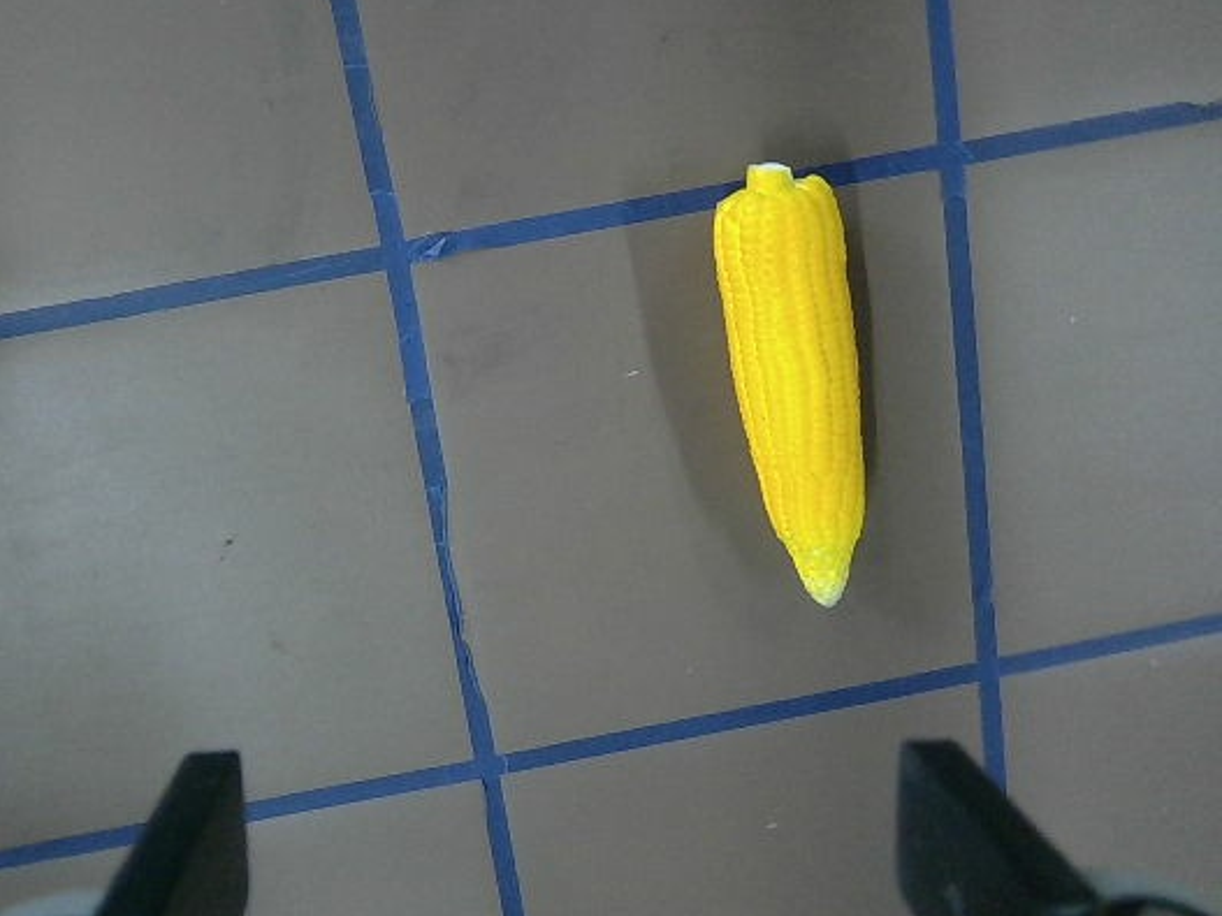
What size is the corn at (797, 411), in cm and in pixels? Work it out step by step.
Real size ≈ 18.8 cm
Opposite edges: (770, 166), (819, 601)
Size in the image = √((819 - 770)² + (601 - 166)²) = 438 px
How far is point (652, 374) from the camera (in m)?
0.469
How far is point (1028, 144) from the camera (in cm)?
45.8
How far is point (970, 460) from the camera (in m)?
0.487
